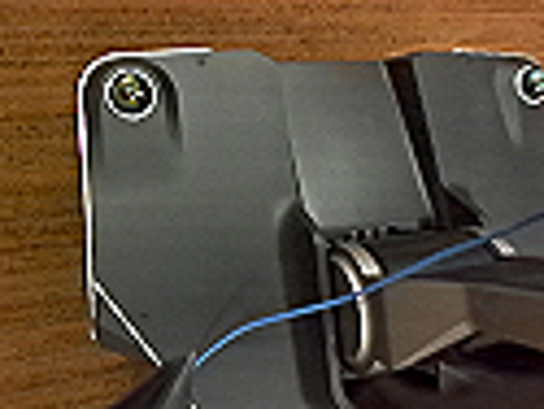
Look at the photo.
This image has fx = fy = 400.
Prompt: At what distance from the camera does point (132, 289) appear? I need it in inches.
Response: 15.3 inches

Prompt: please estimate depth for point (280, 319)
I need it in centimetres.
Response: 40.6 centimetres

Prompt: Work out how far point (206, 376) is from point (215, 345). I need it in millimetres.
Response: 30 millimetres

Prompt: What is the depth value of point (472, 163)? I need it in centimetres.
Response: 52.8 centimetres

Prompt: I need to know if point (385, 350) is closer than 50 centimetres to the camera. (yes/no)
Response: yes

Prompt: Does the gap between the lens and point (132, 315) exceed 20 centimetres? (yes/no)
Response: yes

